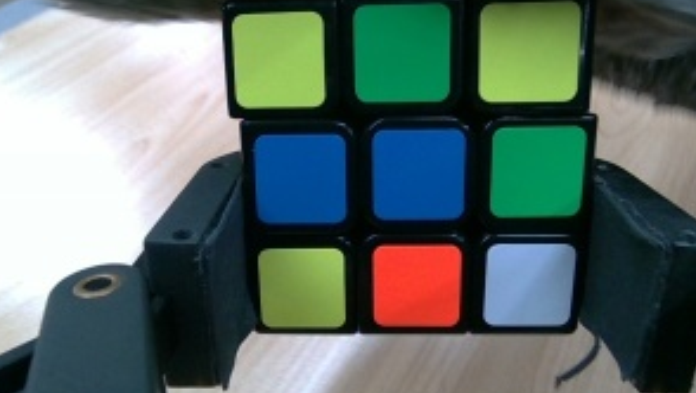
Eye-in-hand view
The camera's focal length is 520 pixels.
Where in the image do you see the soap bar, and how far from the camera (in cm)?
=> The camera can't see the soap bar from here.
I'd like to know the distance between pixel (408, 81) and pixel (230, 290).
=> 4.4 centimetres
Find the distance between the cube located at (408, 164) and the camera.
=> 8.6 centimetres
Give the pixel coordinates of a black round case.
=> This photo doesn't show any black round case.
